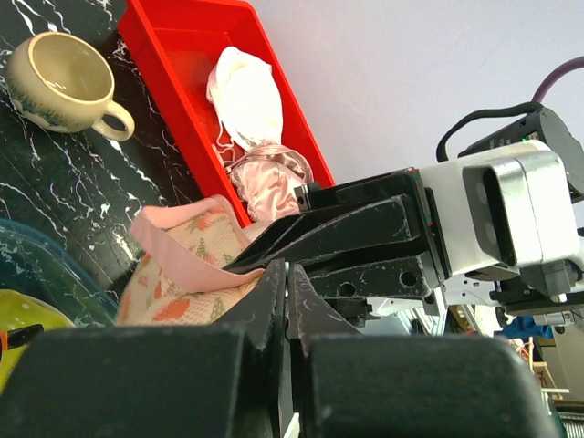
Tell me how far into the scene the spot at (127, 37) sits, measured from the camera. Answer in a sentence.
The spot at (127, 37) lies at roughly 53.5 cm from the camera.

How far away from the viewer does the spot at (355, 78) sit? Answer in a sentence.
Along the camera's viewing axis, the spot at (355, 78) is 74.7 cm out.

Which of the spot at (136, 251) and the spot at (392, 91) is at the greater distance from the camera? Answer in a sentence.
In terms of distance to the camera, between the spot at (136, 251) and the spot at (392, 91) the larger belongs to the spot at (392, 91).

What depth does the camera see the spot at (87, 260) at? Answer in a sentence.
The distance between the lens and the spot at (87, 260) is 42.8 cm.

Farther one, the spot at (99, 300) or the spot at (476, 148)? Answer in a sentence.
Of the pair the spot at (99, 300) and the spot at (476, 148), the one farther out is the spot at (99, 300).

Please compute the straight-line distance between the spot at (355, 78) and the spot at (392, 91). Answer in a sentence.
distance from the spot at (355, 78) to the spot at (392, 91) is roughly 8.3 cm

